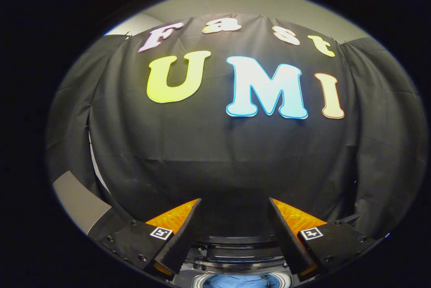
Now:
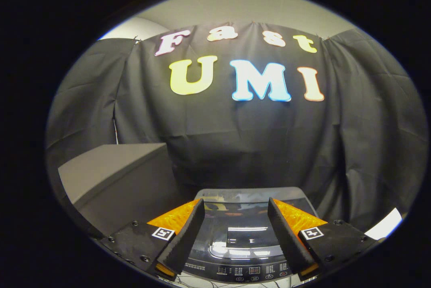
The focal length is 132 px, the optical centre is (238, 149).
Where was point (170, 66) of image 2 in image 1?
[150, 64]
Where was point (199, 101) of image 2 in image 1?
[181, 113]
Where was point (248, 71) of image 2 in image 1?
[251, 73]
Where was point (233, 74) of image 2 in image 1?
[230, 75]
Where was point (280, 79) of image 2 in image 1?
[296, 87]
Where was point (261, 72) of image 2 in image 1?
[270, 76]
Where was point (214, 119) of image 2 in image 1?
[200, 140]
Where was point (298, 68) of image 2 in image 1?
[315, 74]
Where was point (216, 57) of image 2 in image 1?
[209, 52]
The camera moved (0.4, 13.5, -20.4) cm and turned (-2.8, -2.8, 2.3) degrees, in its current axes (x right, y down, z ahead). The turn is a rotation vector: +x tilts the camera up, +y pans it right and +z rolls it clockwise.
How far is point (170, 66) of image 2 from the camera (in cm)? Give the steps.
Same point in image 1: (150, 64)
Lens distortion: too large to triangulate
Estimated depth ≈ 63.1 cm
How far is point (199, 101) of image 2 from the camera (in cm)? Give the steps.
Same point in image 1: (181, 113)
Lens distortion: too large to triangulate
Estimated depth ≈ 71.1 cm
